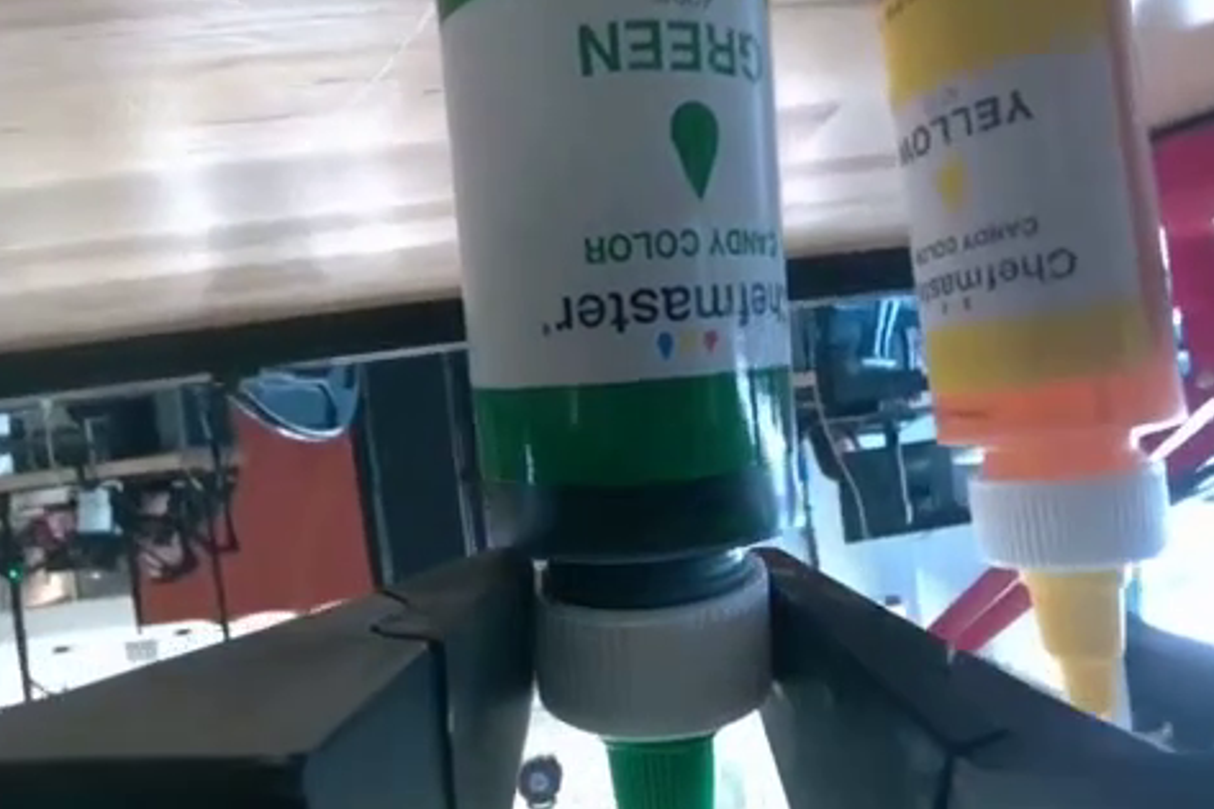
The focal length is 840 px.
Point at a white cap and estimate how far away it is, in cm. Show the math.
Location: (1066, 525)
Opposite edges: (1066, 481), (1074, 568)
Apparent span = sqrt((1074 - 1066)^2 + (568 - 481)^2) = 87 px
Physical span ≈ 1.3 cm
Depth = focal length * physical span / apparent span = 840 * 1.3 / 87 = 12.6 cm
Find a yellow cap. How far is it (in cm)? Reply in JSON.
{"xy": [1074, 597], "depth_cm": 12.5}
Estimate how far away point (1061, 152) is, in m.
0.12
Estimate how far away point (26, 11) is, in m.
0.11
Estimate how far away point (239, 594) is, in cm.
367.8
